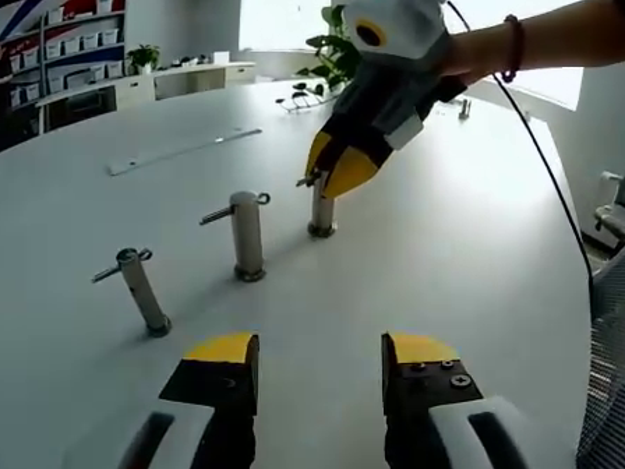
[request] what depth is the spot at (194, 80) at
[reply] The depth of the spot at (194, 80) is 3318 mm.
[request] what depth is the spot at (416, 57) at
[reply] The depth of the spot at (416, 57) is 180 mm.
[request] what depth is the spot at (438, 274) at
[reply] The depth of the spot at (438, 274) is 232 mm.
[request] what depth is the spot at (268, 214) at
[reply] The depth of the spot at (268, 214) is 296 mm.
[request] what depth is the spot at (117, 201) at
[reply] The depth of the spot at (117, 201) is 299 mm.
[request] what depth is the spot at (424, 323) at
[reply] The depth of the spot at (424, 323) is 191 mm.
